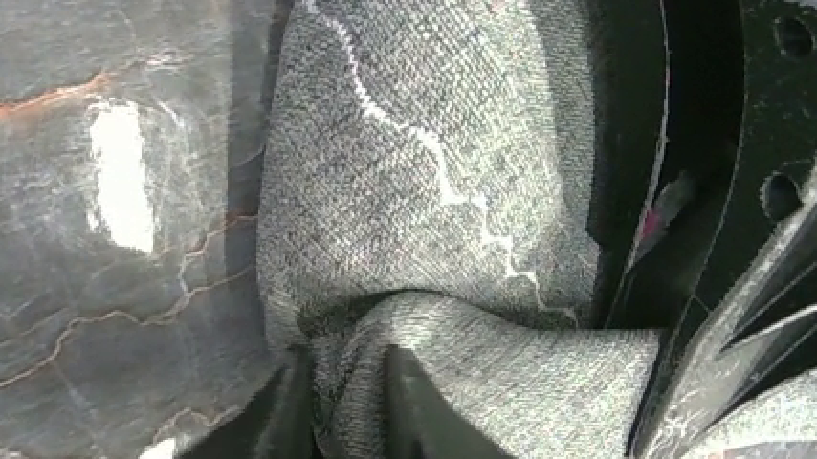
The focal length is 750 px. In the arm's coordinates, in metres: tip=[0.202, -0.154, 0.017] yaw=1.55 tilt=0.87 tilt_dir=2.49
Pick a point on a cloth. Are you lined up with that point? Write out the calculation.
Cloth: pixel (427, 196)
Where the gripper would land if it went straight down: (346, 368)
Offset right in the image: about 0.012 m
Offset up in the image: about 0.034 m
Image right, in the arm's axes = (cos(yaw), sin(yaw)) = (cos(1.55), sin(1.55)) = (0.021, 1.000)
Image up, in the arm's axes = (-sin(yaw), cos(yaw)) = (-1.000, 0.021)
Move = offset right * image right + offset up * image up = 0.012 * (0.021, 1.000) + 0.034 * (-1.000, 0.021) = (-0.034, 0.013) m
New position = tip + move = (0.202, -0.154) + (-0.034, 0.013) = (0.168, -0.141) m
Distance to move = sqrt((-0.034)^2 + 0.013^2) = 0.036 m
Lined up (within 0.02 m)? 0.036 >= 0.02, so no
